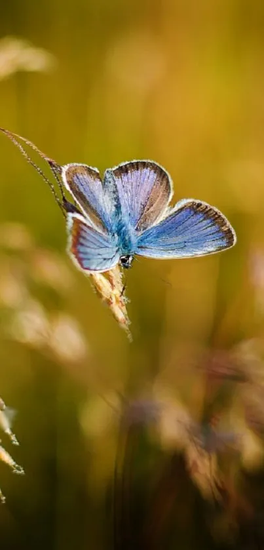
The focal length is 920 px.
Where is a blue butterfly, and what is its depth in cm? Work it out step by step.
Location: (137, 217)
Endpoints: (69, 208), (235, 235)
Apparent size = sqrt((235 - 69)^2 + (235 - 208)^2) = 168 px
Physical size ≈ 2.5 cm
Depth = focal length * physical size / apparent size = 920 * 2.5 / 168 = 13.7 cm
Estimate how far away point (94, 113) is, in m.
0.16
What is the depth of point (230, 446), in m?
0.17
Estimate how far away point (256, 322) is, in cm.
16.7
